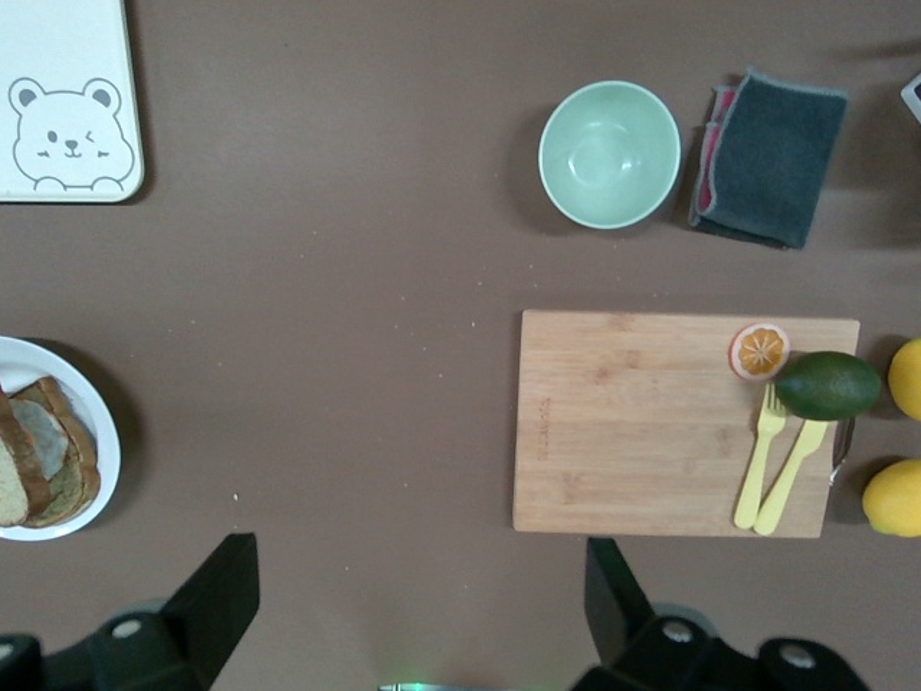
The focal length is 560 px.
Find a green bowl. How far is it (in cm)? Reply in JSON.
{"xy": [609, 157], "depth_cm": 50.7}
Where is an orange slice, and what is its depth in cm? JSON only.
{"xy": [759, 351], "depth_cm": 54.1}
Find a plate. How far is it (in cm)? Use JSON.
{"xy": [26, 360], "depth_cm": 54.7}
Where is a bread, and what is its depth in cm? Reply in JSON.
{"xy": [23, 485], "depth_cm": 52.3}
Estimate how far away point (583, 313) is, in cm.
54.3
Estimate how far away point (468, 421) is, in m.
0.582
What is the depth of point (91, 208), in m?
0.543
